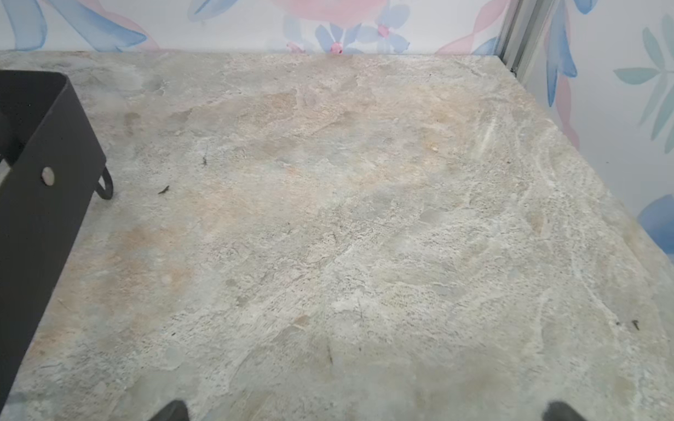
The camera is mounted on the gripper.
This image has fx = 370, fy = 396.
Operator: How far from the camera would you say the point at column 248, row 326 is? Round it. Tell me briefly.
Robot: It's roughly 8 in from the lens.
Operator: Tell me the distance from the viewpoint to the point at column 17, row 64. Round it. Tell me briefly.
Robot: Looks like 13 in.
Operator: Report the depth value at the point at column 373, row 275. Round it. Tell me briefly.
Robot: Looks like 9 in.
